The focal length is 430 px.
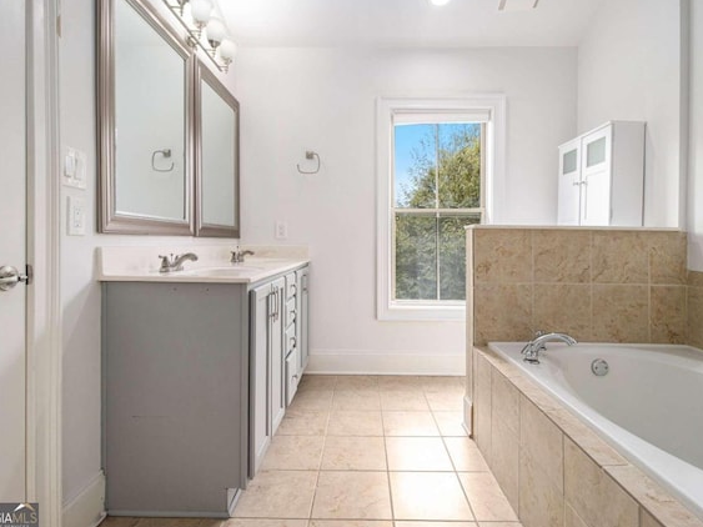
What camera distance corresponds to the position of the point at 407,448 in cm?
204

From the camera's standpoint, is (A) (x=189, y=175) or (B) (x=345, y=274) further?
(B) (x=345, y=274)

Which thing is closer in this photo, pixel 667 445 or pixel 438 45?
pixel 667 445

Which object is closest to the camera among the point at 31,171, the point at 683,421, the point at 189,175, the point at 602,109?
the point at 31,171

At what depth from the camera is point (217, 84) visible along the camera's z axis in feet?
8.87

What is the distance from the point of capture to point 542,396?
1.43 m

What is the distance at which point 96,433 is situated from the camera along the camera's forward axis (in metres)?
1.52

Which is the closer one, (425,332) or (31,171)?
(31,171)

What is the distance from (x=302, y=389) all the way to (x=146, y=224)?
62.0 inches

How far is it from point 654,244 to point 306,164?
2.24 m

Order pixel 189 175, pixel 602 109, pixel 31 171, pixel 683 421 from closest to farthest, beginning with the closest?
pixel 31 171
pixel 683 421
pixel 189 175
pixel 602 109

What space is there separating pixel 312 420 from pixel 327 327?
93 centimetres

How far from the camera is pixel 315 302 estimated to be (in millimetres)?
3206

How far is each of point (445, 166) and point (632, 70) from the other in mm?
1299

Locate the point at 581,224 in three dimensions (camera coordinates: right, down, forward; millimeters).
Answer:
(1500, -256, 2762)

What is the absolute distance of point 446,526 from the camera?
1477 mm

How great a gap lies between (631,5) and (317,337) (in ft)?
9.62

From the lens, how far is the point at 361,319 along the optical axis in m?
3.21

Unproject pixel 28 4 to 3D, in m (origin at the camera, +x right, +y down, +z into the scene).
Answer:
(-0.90, -0.72, 1.21)

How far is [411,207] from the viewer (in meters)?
3.33

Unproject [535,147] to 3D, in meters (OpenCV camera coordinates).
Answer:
(1.37, -0.86, 3.15)

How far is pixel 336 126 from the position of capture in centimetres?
318

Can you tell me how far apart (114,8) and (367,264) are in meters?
2.12
